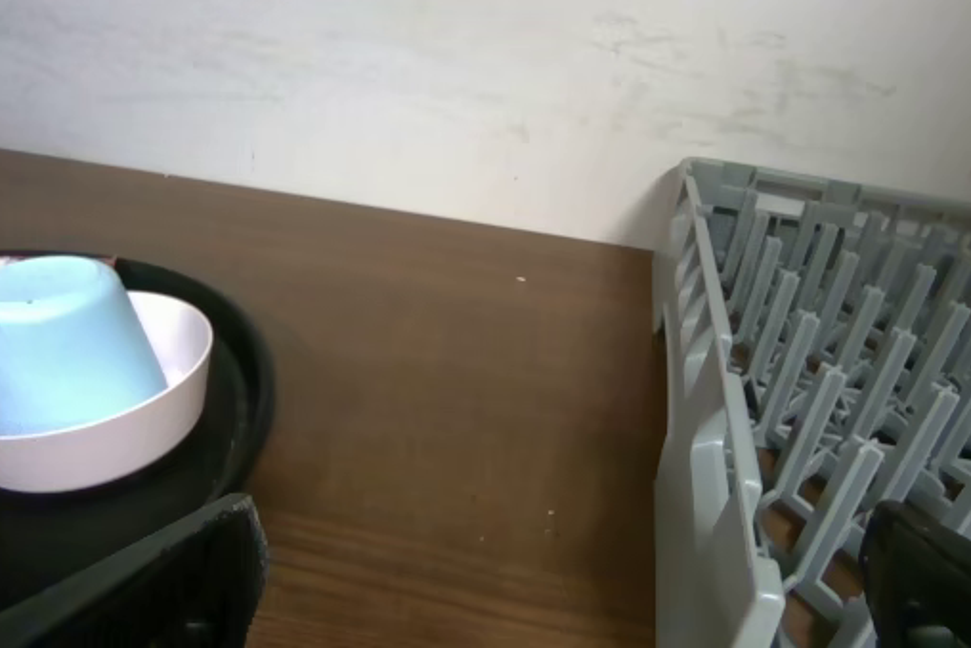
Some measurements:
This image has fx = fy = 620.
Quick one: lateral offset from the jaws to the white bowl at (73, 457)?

20.6 cm to the left

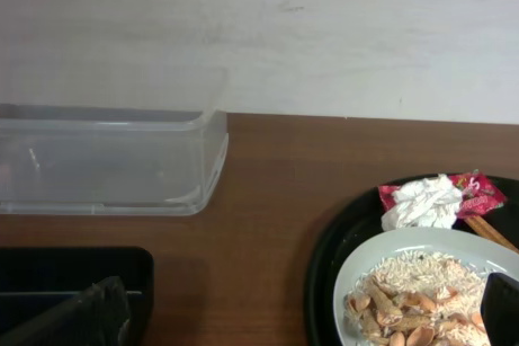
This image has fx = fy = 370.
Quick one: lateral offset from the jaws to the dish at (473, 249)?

15.1 cm to the right

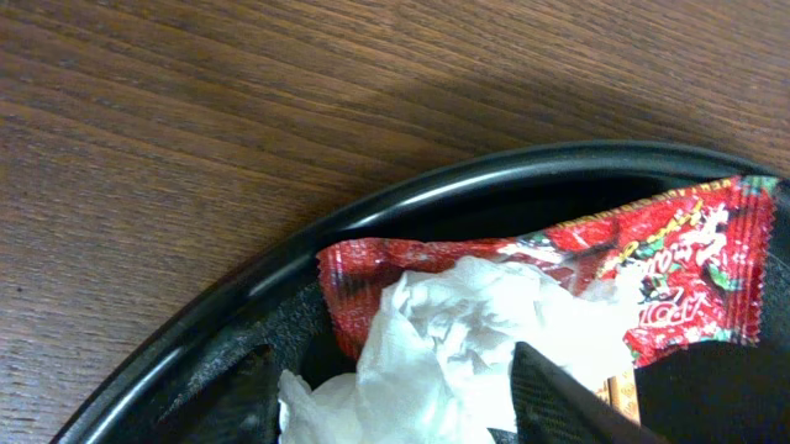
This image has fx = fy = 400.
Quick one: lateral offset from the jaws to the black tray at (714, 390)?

12.3 cm to the right

